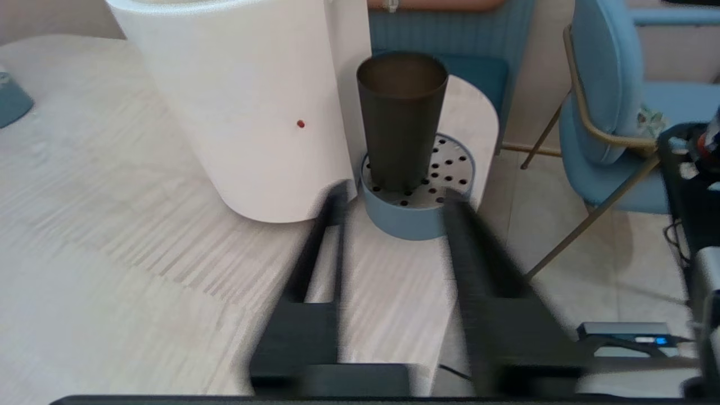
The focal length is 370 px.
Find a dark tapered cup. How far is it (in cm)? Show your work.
Position in the image: (401, 76)
Edges: (402, 52), (402, 190)
Apparent size = 190 - 52 = 138 px
Real size: about 12.9 cm
Depth = focal length * real size / apparent size = 370 * 12.9 / 138 = 34.6 cm
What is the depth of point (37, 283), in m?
0.41
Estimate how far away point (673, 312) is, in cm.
104.4
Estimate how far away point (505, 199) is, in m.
1.38
